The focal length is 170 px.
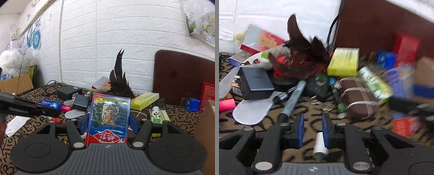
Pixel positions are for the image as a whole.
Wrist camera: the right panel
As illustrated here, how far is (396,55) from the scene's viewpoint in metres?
0.60

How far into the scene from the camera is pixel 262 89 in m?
0.29

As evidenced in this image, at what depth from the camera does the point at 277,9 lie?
437 mm

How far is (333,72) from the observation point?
1.280 ft

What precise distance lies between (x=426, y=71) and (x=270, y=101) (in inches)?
15.42

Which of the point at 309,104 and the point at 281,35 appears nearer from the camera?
the point at 309,104

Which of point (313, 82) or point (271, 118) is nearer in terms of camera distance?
point (271, 118)

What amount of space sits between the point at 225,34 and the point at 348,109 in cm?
41.2

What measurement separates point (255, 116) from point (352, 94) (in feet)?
0.63

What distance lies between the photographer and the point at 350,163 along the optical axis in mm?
64

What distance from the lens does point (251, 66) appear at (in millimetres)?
321

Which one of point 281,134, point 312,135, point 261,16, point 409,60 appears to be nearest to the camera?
point 281,134

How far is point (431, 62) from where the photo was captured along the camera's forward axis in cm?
43.0

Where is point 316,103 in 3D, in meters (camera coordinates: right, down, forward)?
(-0.020, 0.034, 0.342)

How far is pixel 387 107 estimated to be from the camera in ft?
1.28

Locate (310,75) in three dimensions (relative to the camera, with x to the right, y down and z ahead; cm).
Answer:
(-3.5, -2.4, 35.6)

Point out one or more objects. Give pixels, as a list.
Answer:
- chalk marker [320, 146]

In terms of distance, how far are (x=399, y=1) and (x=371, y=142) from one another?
2.070 ft
